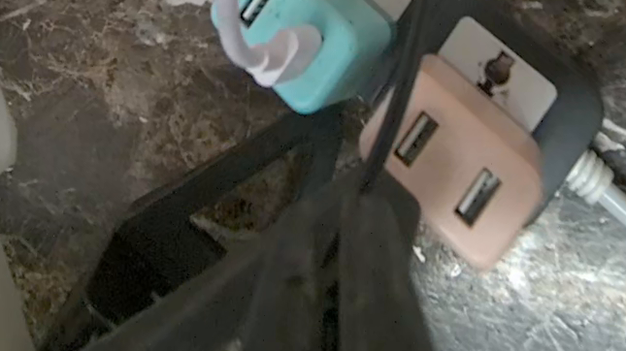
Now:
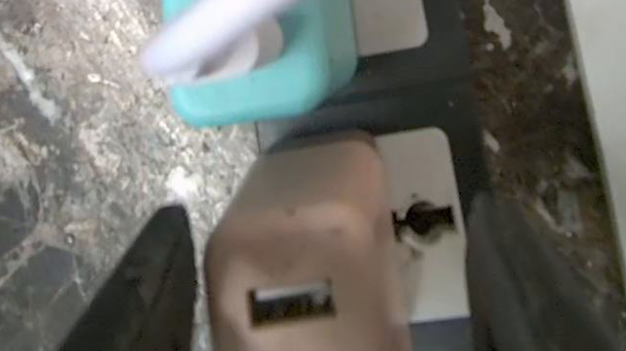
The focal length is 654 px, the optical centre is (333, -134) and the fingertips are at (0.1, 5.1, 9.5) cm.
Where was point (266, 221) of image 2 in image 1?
[393, 128]
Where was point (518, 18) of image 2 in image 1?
out of view
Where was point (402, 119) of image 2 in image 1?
[442, 31]
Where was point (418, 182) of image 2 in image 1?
[476, 54]
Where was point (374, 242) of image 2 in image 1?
[468, 102]
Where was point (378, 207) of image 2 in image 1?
[459, 84]
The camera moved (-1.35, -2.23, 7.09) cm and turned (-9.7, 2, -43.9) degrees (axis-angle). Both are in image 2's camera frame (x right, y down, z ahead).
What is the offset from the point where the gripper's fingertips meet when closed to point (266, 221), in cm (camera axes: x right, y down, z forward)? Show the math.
Same point in image 1: (393, 128)
Lens distortion: small
With the camera's turn undone = (393, 128) rotated by (9.7, -2, 43.9) degrees = (220, -21)
Shift in y = -21 − 221 = -242 px
Pixels from centre = -21 − (-134) = 113 px
Depth = (focal length × move down − pixels from centre × move ahead) / shift = (654 × (-2.23) − 113 × 7.09) / (-242) = (-1458.42 − 801.17) / (-242) = -2259.59 / (-242) = 9.3 cm
Right of the camera ≈ -1.0 cm
Down from the camera ≈ 4.7 cm
From the fingertips = (right, down, depth) − fingertips = (-1.0, 4.7, 9.3) − (0.1, 5.1, 9.5) = (-1.1, -0.4, -0.2) cm
Is that point where the fingertips would close? yes
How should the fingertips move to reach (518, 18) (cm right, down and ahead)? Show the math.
Same point in image 1: out of view, so can't triangulate
Depth by eye ≈ 16.7 cm
Right of the camera ≈ 4.7 cm
Down from the camera ≈ 3.6 cm
From the fingertips = (right, down, depth) − fingertips = (4.7, 3.6, 16.7) − (0.1, 5.1, 9.5) = (4.6, -1.5, 7.2) cm
Is that point where the fingertips would close? no
